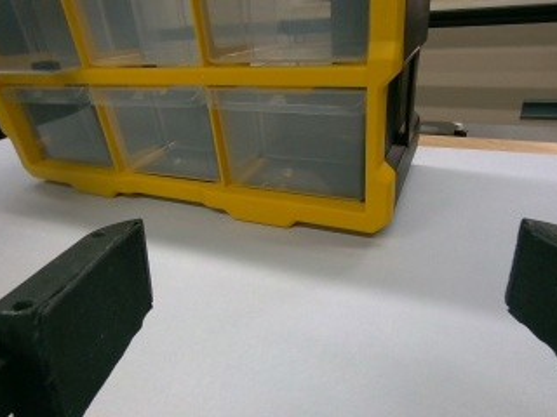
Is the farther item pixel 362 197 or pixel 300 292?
pixel 362 197

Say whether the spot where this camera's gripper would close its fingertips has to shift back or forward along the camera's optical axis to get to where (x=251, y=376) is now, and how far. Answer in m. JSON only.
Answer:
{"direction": "forward", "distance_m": 0.070}

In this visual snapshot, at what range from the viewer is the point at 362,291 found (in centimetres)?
22.6

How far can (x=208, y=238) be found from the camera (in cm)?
29.3

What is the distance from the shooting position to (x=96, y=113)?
0.34m

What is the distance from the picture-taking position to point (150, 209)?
1.138ft

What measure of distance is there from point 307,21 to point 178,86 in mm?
109

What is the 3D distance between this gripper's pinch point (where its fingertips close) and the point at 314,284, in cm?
13.0

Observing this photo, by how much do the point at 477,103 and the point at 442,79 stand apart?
151 millimetres

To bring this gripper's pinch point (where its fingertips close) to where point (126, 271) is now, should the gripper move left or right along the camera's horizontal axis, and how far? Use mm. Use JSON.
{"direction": "left", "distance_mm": 47}

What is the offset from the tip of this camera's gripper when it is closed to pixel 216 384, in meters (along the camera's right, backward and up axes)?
(-0.043, -0.068, -0.076)

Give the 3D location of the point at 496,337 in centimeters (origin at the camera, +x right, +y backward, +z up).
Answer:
(11.0, -18.5, -6.5)

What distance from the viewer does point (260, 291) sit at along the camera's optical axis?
0.771 ft

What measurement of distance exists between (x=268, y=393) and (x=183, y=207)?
207 millimetres

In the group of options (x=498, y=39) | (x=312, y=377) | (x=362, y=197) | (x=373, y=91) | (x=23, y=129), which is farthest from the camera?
(x=498, y=39)

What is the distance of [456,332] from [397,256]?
0.227 feet

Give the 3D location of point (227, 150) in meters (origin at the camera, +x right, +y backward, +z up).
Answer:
(-0.040, -0.301, 0.046)

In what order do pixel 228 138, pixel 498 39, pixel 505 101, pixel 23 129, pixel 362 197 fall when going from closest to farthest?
pixel 362 197 → pixel 228 138 → pixel 23 129 → pixel 498 39 → pixel 505 101

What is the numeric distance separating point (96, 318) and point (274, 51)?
0.714 feet

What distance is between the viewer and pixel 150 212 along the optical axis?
0.34 metres

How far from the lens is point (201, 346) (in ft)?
0.66

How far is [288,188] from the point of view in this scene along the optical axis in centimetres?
29.4

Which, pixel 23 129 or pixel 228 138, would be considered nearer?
pixel 228 138

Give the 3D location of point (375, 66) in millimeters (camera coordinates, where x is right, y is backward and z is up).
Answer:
(55, -213, 81)

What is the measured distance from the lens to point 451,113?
4.487 feet

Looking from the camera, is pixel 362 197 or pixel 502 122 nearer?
pixel 362 197

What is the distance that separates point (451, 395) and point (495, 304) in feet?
0.22
